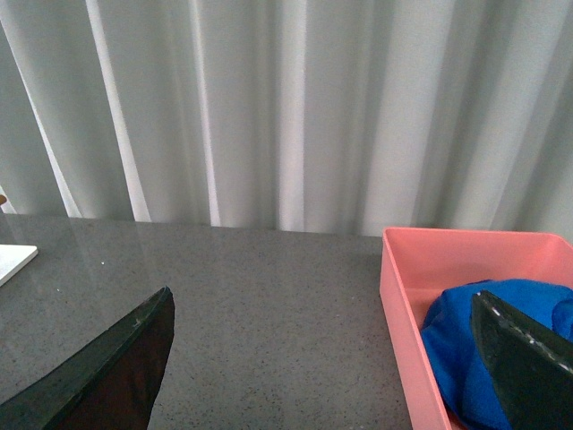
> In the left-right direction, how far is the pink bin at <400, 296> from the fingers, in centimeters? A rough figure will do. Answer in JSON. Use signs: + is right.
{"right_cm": 11}
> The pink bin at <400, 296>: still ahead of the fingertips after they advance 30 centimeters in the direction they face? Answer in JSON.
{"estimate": false}
